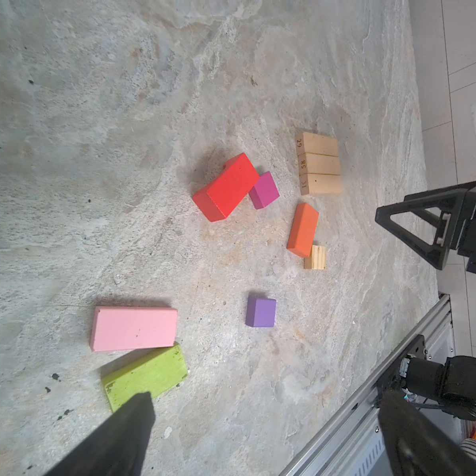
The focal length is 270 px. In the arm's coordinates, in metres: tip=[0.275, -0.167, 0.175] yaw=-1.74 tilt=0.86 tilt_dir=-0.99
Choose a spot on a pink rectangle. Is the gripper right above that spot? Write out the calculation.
Pink rectangle: at (127, 328)
Where the gripper would land: (138, 336)
Offset right in the image ≈ -0.008 m
Offset up in the image ≈ 0.007 m
Image right, in the arm's axes = (cos(yaw), sin(yaw)) = (cos(-1.74), sin(-1.74)) = (-0.168, -0.986)
Image up, in the arm's axes = (-sin(yaw), cos(yaw)) = (0.986, -0.168)
Move = offset right · image right + offset up · image up = -0.008 · (-0.168, -0.986) + 0.007 · (0.986, -0.168) = (0.008, 0.007) m
Goal = tip + move = (0.275, -0.167) + (0.008, 0.007) = (0.283, -0.160) m
Length of the move = √(0.008² + 0.007²) = 0.011 m
Lined up (within 0.02 m)? 0.011 < 0.02, so yes
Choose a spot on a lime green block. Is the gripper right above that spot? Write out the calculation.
Lime green block: at (154, 372)
Where the gripper would land: (138, 336)
Offset right in the image ≈ 0.013 m
Offset up in the image ≈ -0.029 m
Image right, in the arm's axes = (cos(yaw), sin(yaw)) = (cos(-1.74), sin(-1.74)) = (-0.168, -0.986)
Image up, in the arm's axes = (-sin(yaw), cos(yaw)) = (0.986, -0.168)
Move = offset right · image right + offset up · image up = 0.013 · (-0.168, -0.986) + (-0.029) · (0.986, -0.168) = (-0.031, -0.008) m
Goal = tip + move = (0.275, -0.167) + (-0.031, -0.008) = (0.244, -0.175) m
Length of the move = √((-0.031)² + (-0.008)²) = 0.032 m
Lined up (within 0.02 m)? 0.032 ≥ 0.02, so no
